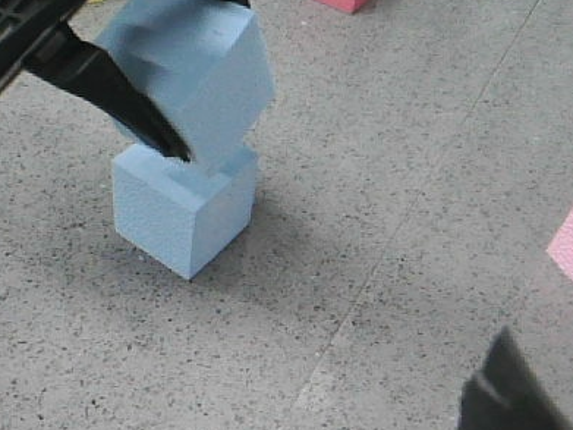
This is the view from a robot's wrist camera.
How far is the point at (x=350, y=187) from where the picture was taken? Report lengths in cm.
Roughly 48.6 cm from the viewpoint.
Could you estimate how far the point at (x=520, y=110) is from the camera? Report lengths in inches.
Roughly 22.5 in.
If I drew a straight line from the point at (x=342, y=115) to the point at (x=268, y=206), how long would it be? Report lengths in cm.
About 11.2 cm apart.
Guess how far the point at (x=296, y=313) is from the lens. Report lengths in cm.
Maybe 40.9 cm.
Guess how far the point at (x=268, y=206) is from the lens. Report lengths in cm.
I'd estimate 46.4 cm.
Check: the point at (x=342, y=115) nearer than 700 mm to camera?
yes
